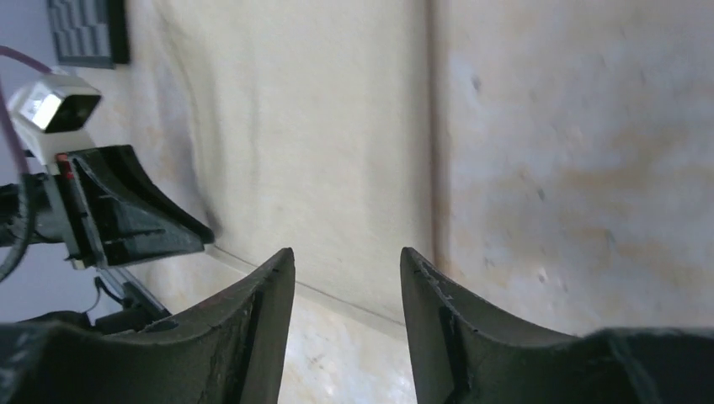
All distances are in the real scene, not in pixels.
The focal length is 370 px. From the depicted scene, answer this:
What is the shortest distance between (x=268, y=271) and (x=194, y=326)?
0.138 feet

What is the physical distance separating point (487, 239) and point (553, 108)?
0.212ft

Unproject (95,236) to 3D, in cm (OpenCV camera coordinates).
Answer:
(-22.0, 2.7, 30.3)

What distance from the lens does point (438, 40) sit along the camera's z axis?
176 mm

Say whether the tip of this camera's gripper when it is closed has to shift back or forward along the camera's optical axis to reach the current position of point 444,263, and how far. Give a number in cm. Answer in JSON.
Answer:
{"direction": "forward", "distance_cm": 4.2}

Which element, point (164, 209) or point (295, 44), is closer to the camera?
point (295, 44)

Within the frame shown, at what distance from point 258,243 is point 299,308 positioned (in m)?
0.068

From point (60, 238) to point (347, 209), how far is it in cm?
26.0

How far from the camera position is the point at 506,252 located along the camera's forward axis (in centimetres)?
17.0

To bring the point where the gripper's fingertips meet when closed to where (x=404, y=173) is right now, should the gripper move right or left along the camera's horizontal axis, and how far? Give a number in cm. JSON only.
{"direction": "right", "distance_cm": 3.0}

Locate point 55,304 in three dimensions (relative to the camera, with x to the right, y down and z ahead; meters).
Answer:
(-0.608, 0.201, 0.725)

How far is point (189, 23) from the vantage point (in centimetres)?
34.3

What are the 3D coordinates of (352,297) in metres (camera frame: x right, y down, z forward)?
(-0.003, 0.062, 0.244)

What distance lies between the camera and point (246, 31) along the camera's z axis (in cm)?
28.2

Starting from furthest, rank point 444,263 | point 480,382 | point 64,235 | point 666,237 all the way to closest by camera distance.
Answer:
point 64,235
point 444,263
point 666,237
point 480,382

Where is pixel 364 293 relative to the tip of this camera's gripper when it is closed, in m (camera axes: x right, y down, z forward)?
(0.008, 0.037, 0.087)

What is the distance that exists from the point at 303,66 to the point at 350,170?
0.262 ft

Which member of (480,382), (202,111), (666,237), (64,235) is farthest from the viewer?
(202,111)

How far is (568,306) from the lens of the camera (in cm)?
15.5

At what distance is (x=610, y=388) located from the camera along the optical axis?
0.035 metres

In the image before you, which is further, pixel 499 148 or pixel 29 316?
pixel 29 316

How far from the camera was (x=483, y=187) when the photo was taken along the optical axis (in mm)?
172

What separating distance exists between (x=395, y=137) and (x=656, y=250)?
0.125 m

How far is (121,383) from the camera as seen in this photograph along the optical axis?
0.145 feet

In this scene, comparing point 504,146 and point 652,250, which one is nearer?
point 652,250

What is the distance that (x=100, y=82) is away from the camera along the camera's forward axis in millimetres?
565

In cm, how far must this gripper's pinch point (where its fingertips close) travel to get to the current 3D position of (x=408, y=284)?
2.8
